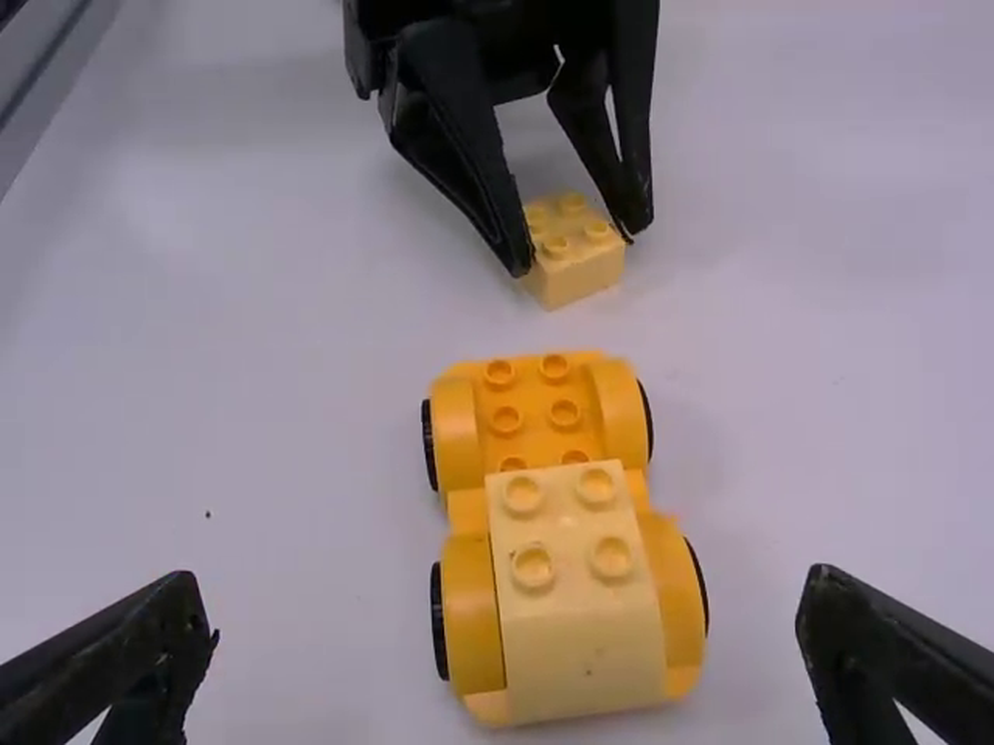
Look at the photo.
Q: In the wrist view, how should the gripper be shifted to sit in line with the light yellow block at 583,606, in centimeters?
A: Right: 1.6 cm, down: 2.0 cm.
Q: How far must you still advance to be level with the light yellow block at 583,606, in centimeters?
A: 1.8 cm.
